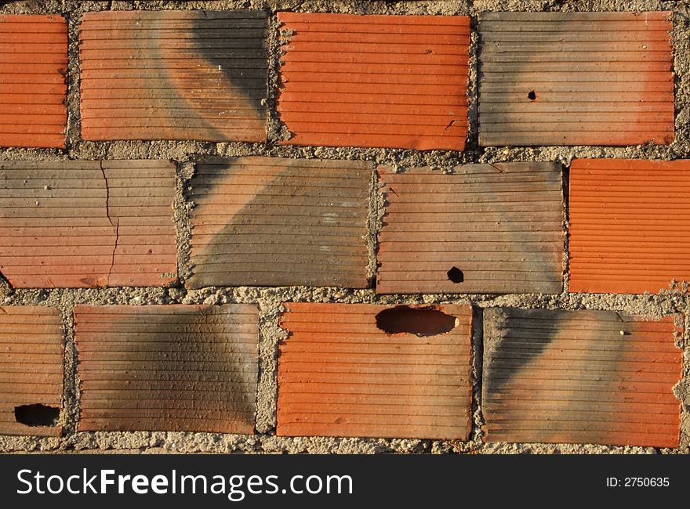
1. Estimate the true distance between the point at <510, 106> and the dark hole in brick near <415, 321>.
29.5cm.
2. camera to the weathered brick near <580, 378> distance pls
87.6cm.
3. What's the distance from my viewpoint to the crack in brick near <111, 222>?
88.0cm.
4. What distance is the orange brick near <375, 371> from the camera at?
87.9cm.
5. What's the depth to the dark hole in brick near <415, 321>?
88.7cm.
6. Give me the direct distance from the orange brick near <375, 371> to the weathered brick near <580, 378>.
25.7cm.
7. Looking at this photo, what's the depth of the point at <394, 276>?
87.6cm.
